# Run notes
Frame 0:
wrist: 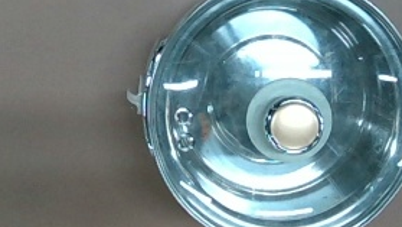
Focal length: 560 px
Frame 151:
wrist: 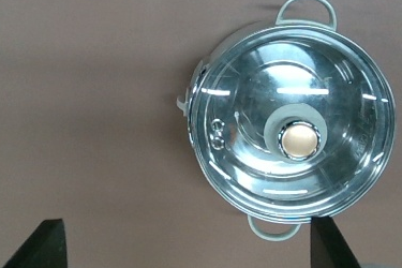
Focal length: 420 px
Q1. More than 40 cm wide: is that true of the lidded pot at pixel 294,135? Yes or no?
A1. No

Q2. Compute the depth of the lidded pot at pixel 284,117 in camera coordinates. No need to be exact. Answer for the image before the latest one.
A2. About 43 cm

